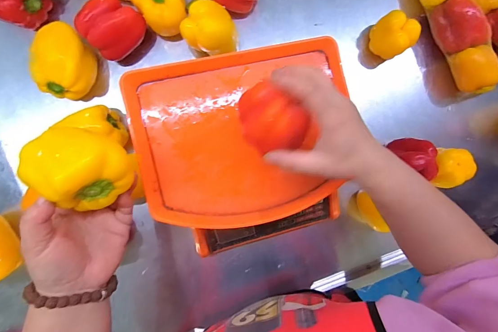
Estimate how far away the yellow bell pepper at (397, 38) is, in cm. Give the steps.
Endpoints: (370, 52), (417, 20)
Real size ≈ 10.0 cm
Size in pixels = √((417 - 370)² + (52 - 20)²) = 57 px
Focal length ≈ 290 px
Distance from the camera = focal length · real size / size in pixels = 290 · 10.0 / 57 = 50.9 cm
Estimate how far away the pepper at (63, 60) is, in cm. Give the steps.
Endpoints: (62, 21), (62, 98)
Real size ≈ 11.3 cm
Size in pixels = 98 - 21 = 77 px
Distance from the camera = focal length · real size / size in pixels = 290 · 11.3 / 77 = 42.6 cm
